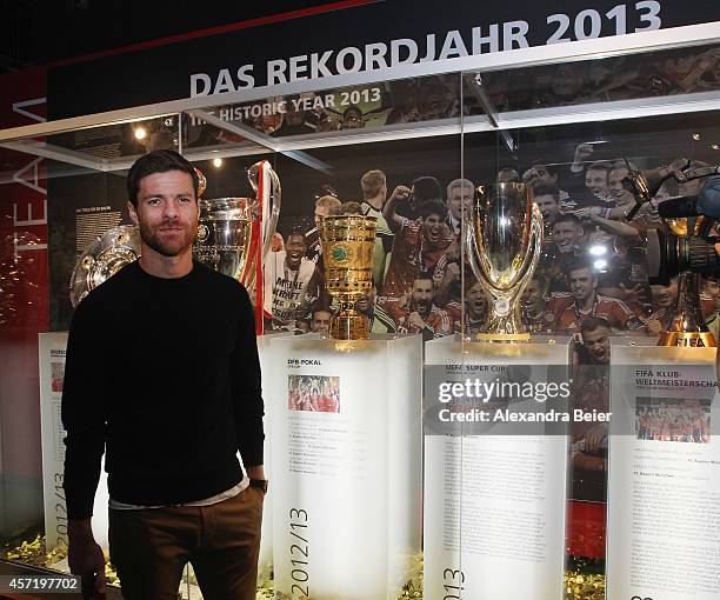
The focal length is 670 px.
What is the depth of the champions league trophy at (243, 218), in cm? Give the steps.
Endpoints: (264, 160), (228, 275)
Real size ≈ 36.3 cm
Apparent size = √((264 - 228)² + (275 - 160)²) = 121 px
Depth = focal length × real size / apparent size = 670 × 36.3 / 121 = 201.0 cm
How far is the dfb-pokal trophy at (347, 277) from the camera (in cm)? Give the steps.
Endpoints: (347, 214), (347, 339)
Real size ≈ 36.0 cm
Apparent size = 339 - 214 = 125 px
Depth = focal length × real size / apparent size = 670 × 36.0 / 125 = 193.0 cm
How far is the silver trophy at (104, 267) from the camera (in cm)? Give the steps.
Endpoints: (69, 288), (138, 232)
Real size ≈ 29.2 cm
Apparent size = √((138 - 69)² + (288 - 232)²) = 89 px
Depth = focal length × real size / apparent size = 670 × 29.2 / 89 = 219.8 cm
